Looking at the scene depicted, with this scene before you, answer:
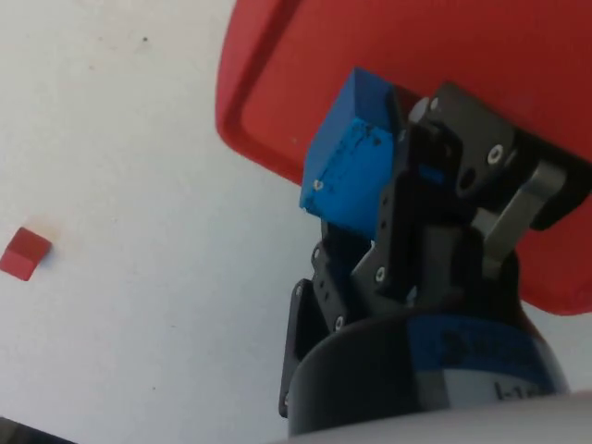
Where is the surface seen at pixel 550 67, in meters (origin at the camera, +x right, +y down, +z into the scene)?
(0.164, -0.107, 0.368)

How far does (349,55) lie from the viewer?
374mm

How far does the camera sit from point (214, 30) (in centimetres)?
37.4

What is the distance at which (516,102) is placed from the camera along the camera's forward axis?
15.15 inches

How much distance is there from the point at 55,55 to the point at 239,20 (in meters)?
0.14

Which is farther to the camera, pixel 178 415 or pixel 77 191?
pixel 178 415

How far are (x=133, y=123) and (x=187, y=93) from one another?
51 millimetres

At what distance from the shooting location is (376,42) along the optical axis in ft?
1.21

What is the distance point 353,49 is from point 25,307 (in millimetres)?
418

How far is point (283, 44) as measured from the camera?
37.3 cm

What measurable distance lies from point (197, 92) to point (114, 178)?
0.363 ft

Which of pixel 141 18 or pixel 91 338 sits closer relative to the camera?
pixel 141 18

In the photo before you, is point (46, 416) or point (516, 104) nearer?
point (516, 104)

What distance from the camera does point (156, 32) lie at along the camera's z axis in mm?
378

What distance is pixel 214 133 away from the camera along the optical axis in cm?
42.4

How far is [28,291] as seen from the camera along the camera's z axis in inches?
21.85

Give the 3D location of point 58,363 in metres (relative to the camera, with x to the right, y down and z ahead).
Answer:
(-0.264, 0.144, 0.626)

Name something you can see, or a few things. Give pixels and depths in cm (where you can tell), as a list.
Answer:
- large blue block (350, 170)
- red tray (517, 112): 38.9 cm
